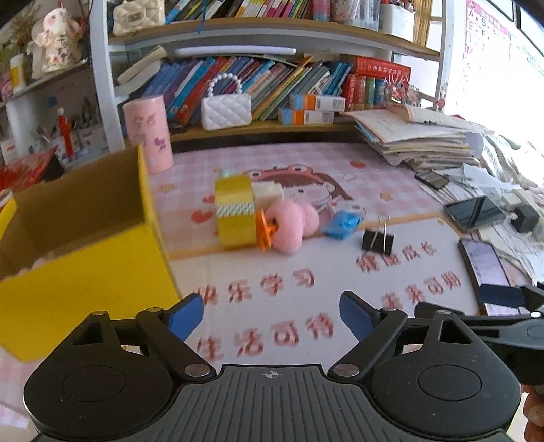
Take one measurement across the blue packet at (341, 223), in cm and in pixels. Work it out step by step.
Actual size ≈ 3.6 cm
Edges: (332, 217), (353, 232)
Apparent size = √((353 − 332)² + (232 − 217)²) = 26 px
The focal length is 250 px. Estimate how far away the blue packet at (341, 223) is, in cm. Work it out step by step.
Distance = focal length × actual size ÷ apparent size = 250 × 3.6 ÷ 26 = 34.6 cm
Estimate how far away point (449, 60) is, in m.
0.491
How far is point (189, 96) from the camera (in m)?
0.563
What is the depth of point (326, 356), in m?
0.211
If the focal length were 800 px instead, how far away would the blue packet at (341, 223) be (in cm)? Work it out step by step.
Distance = focal length × actual size ÷ apparent size = 800 × 3.6 ÷ 26 = 110.8 cm
